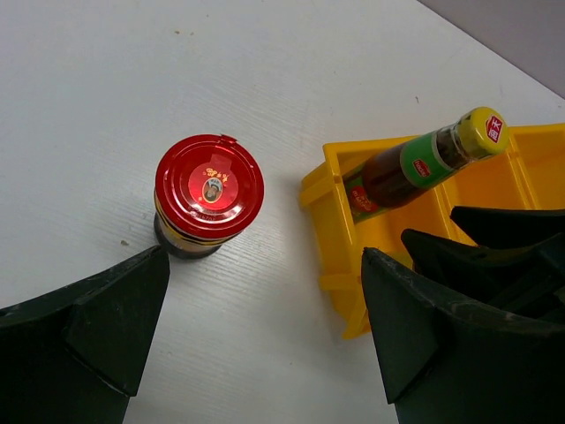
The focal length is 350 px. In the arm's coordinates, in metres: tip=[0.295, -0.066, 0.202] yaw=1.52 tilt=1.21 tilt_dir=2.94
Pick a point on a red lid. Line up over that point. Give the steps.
Red lid: pixel (208, 180)
Going straight down, the gripper lands at: (195, 289)
Error right in the image ≈ -0.017 m (measured in the arm's xy plane; from this camera angle, the point appears right of the landing spot)
Error up in the image ≈ 0.053 m
Image right, in the arm's axes = (cos(yaw), sin(yaw)) = (cos(1.52), sin(1.52)) = (0.051, 0.999)
Image up, in the arm's axes = (-sin(yaw), cos(yaw)) = (-0.999, 0.051)
Move = error right * image right + error up * image up = -0.017 * (0.051, 0.999) + 0.053 * (-0.999, 0.051) = (-0.054, -0.014) m
Goal = tip + move = (0.295, -0.066) + (-0.054, -0.014) = (0.241, -0.080) m
Length of the move = sqrt((-0.054)^2 + (-0.014)^2) = 0.056 m
Lined up before moving (within 0.02 m)? 0.056 >= 0.02, so no
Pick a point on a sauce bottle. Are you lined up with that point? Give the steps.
Sauce bottle: pixel (399, 174)
Going straight down, the gripper lands at: (195, 289)
Error right in the image ≈ 0.130 m
Error up in the image ≈ 0.083 m
Image right, in the arm's axes = (cos(yaw), sin(yaw)) = (cos(1.52), sin(1.52)) = (0.051, 0.999)
Image up, in the arm's axes = (-sin(yaw), cos(yaw)) = (-0.999, 0.051)
Move = error right * image right + error up * image up = 0.130 * (0.051, 0.999) + 0.083 * (-0.999, 0.051) = (-0.076, 0.134) m
Goal = tip + move = (0.295, -0.066) + (-0.076, 0.134) = (0.219, 0.068) m
Length of the move = sqrt((-0.076)^2 + 0.134^2) = 0.154 m
Lined up (within 0.02 m)? 0.154 >= 0.02, so no
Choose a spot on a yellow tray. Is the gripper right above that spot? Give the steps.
Yellow tray: pixel (523, 178)
Going straight down, the gripper lands at: (195, 289)
Error right in the image ≈ 0.339 m
Error up in the image ≈ 0.127 m
Image right, in the arm's axes = (cos(yaw), sin(yaw)) = (cos(1.52), sin(1.52)) = (0.051, 0.999)
Image up, in the arm's axes = (-sin(yaw), cos(yaw)) = (-0.999, 0.051)
Move = error right * image right + error up * image up = 0.339 * (0.051, 0.999) + 0.127 * (-0.999, 0.051) = (-0.110, 0.345) m
Goal = tip + move = (0.295, -0.066) + (-0.110, 0.345) = (0.185, 0.279) m
Length of the move = sqrt((-0.110)^2 + 0.345^2) = 0.362 m
Lined up (within 0.02 m)? 0.362 >= 0.02, so no
